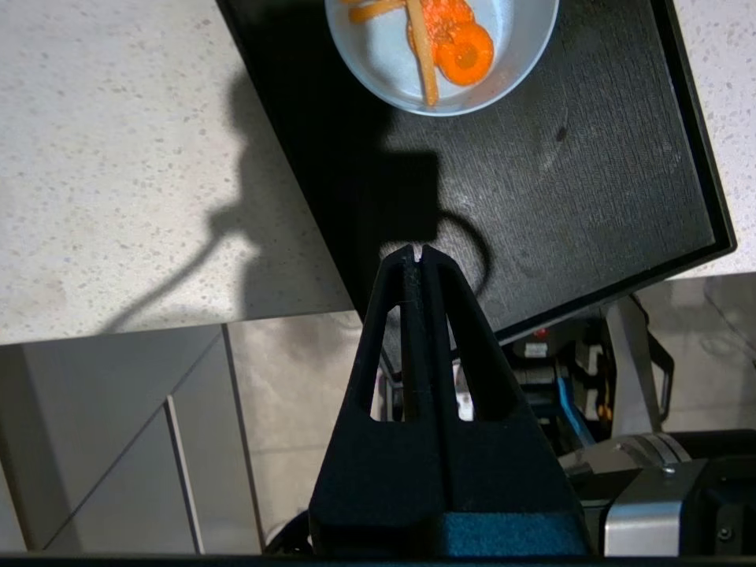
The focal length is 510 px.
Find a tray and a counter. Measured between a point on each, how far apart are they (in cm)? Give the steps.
Tray: at (578, 181), depth ≈ 33.2 cm
Counter: at (67, 157), depth ≈ 32.1 cm
Difference across the image ≈ 32.7 cm
Depth difference = 33.2 - 32.1 = 1.1 cm
Distance = sqrt(difference across the image^2 + depth difference^2) = sqrt(32.7^2 + 1.1^2) = 32.7 cm
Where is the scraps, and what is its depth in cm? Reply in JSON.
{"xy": [448, 42], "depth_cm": 29.8}
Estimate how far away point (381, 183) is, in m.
0.327
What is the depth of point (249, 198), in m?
0.331
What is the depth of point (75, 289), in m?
0.342
